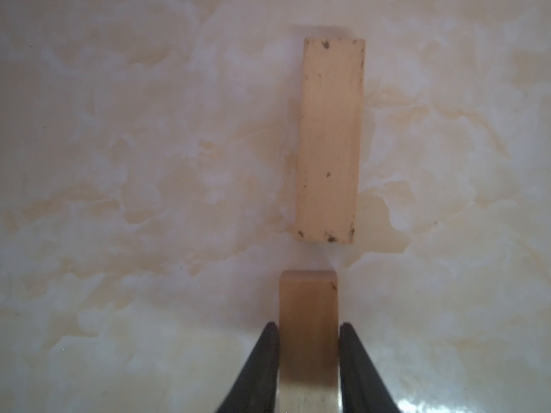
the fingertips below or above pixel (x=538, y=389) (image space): above
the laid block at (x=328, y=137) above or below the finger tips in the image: above
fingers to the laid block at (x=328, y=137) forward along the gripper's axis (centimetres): 3.1
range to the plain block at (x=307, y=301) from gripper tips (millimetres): 18
